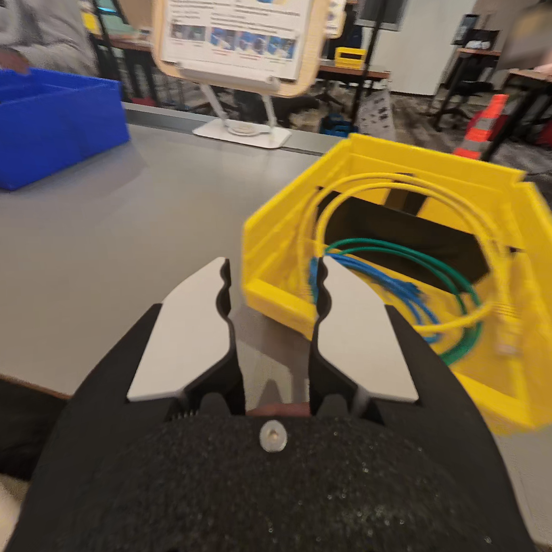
Checking the spot at (359, 258) against the spot at (249, 209), the farther from the camera turns out to be the spot at (249, 209).
Out of the spot at (477, 99) and the spot at (118, 57), the one further from the camera is the spot at (477, 99).
Measured point to point, the spot at (359, 258) and the spot at (249, 209) are 7.3 inches apart.
Taking depth into account, the spot at (231, 395) and the spot at (118, 88) are 23.8 inches apart.
The spot at (231, 395) has a depth from the camera of 7.1 inches.
The direct distance between the spot at (60, 342) and the spot at (118, 57) works out to 141.3 inches.
The image puts the spot at (118, 88) at a depth of 18.0 inches.
